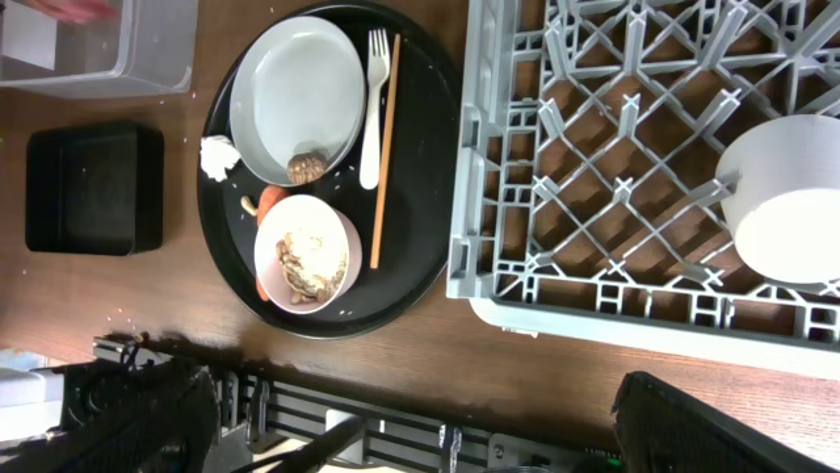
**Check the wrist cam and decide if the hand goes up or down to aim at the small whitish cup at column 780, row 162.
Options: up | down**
up

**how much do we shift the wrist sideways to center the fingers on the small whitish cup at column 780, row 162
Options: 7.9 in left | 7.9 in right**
7.9 in right

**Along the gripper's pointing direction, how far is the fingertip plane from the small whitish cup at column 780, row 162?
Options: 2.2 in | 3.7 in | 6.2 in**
6.2 in

